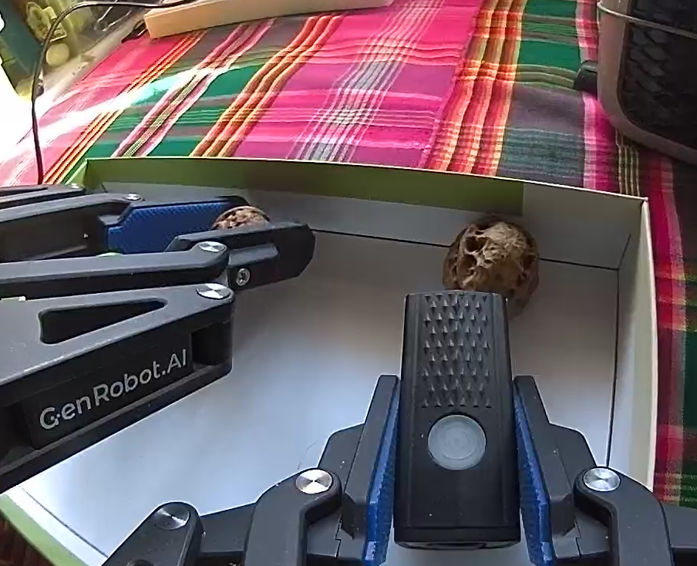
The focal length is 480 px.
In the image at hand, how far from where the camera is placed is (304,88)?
0.257 m

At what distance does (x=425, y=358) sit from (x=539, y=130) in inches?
5.33

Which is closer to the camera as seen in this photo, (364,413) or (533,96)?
(364,413)

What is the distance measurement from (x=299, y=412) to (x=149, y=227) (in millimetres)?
76

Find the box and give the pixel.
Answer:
[631, 339]

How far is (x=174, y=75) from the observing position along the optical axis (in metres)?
0.326

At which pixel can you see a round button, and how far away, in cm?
(457, 443), 10.0 cm

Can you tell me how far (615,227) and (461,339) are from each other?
6.3 cm

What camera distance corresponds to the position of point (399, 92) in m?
0.234

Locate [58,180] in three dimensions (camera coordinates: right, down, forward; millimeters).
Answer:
(-203, -66, 278)

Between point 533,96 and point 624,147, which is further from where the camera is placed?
point 533,96

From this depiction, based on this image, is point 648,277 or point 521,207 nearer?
point 648,277

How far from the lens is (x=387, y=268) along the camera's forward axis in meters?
0.167

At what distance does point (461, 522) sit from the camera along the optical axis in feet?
0.295

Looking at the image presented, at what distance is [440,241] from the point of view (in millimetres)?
164

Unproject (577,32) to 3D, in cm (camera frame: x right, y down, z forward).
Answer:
(13.8, -16.2, 24.7)

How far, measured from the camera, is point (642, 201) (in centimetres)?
11.6

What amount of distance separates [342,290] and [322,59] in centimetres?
17.8

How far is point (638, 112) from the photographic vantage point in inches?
6.11
